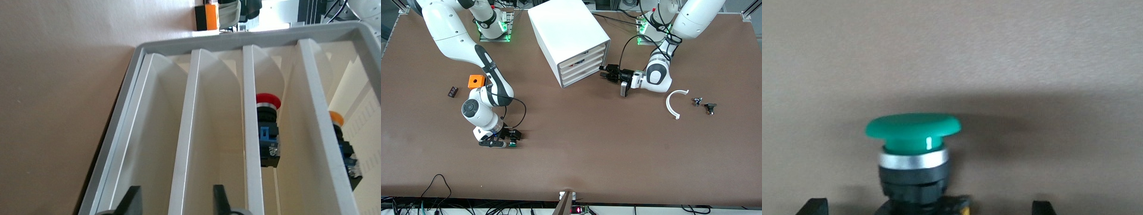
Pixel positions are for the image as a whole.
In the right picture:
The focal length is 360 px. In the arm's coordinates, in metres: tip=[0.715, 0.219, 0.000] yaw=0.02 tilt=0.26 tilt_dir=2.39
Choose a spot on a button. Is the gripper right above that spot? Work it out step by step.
Button: pixel (915, 176)
Where the gripper would land: (933, 211)
Error right in the image ≈ -0.001 m
Error up in the image ≈ 0.021 m
Image right, in the arm's axes = (cos(yaw), sin(yaw)) = (cos(0.02), sin(0.02)) = (1.000, 0.020)
Image up, in the arm's axes = (-sin(yaw), cos(yaw)) = (-0.020, 1.000)
Move = error right · image right + error up · image up = -0.001 · (1.000, 0.020) + 0.021 · (-0.020, 1.000) = (-0.001, 0.021) m
New position = tip + move = (0.715, 0.219) + (-0.001, 0.021) = (0.714, 0.240) m
Length of the move = √((-0.001)² + 0.021²) = 0.021 m
Lined up (within 0.02 m)? 0.021 ≥ 0.02, so no
